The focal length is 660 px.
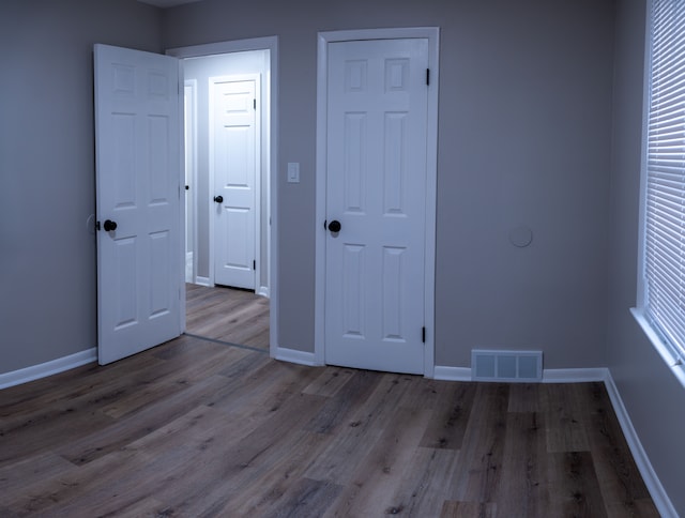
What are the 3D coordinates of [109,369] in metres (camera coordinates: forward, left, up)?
(4.06, 1.44, -0.69)

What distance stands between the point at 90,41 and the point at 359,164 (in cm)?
182

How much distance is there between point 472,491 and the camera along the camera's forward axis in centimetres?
262

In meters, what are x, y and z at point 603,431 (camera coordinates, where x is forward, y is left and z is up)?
(3.17, -1.26, -0.84)

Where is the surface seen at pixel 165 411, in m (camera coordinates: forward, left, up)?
(3.43, 0.93, -0.80)

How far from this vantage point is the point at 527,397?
11.9ft

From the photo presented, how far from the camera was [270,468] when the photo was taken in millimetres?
2822

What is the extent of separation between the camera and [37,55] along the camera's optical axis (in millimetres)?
3732

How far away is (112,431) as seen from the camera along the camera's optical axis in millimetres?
3166

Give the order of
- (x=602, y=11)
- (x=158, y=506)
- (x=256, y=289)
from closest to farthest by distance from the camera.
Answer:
(x=158, y=506)
(x=602, y=11)
(x=256, y=289)

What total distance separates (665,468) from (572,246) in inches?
62.8

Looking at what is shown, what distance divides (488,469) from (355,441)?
63cm

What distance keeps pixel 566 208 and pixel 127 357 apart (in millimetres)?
2898

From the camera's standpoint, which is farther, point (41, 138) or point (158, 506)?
point (41, 138)

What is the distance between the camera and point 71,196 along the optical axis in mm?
3990

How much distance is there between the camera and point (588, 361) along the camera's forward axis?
3.83 m

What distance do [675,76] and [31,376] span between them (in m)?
3.62

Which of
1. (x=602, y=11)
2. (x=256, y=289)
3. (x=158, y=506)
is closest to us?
(x=158, y=506)

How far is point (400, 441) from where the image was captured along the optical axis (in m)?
3.09

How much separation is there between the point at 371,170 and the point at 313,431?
160 centimetres

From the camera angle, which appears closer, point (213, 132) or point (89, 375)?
point (89, 375)

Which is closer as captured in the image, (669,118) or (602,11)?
(669,118)

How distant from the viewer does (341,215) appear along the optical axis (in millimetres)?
4043
